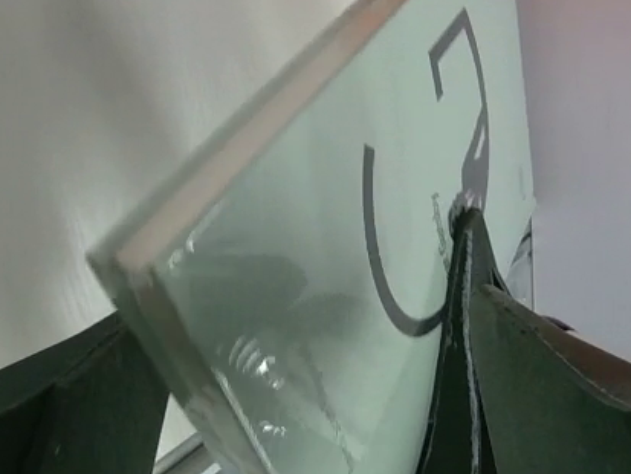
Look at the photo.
<question>Between the spot at pixel (x=569, y=225) and the spot at pixel (x=391, y=453), what's closest to the camera?</question>
<answer>the spot at pixel (x=391, y=453)</answer>
<question>Between the spot at pixel (x=555, y=178) and the spot at pixel (x=83, y=239), what's closest to the camera?</question>
<answer>the spot at pixel (x=83, y=239)</answer>
<question>Between the spot at pixel (x=301, y=17) and the spot at pixel (x=364, y=402), what's closest to the camera?</question>
<answer>the spot at pixel (x=364, y=402)</answer>
<question>Compute the depth of the spot at pixel (x=100, y=32) in camera coordinates.</question>
<answer>31.9 cm</answer>
<question>Next, the distance between the spot at pixel (x=364, y=402) and the spot at pixel (x=555, y=178).</question>
<answer>72.8 cm</answer>
<question>How distant is the spot at pixel (x=391, y=453) from the spot at pixel (x=83, y=239)?</question>
<answer>21.7 cm</answer>
<question>Measure how far the spot at pixel (x=569, y=225) and the spot at pixel (x=100, y=32) are from each other.</question>
<answer>69.7 cm</answer>
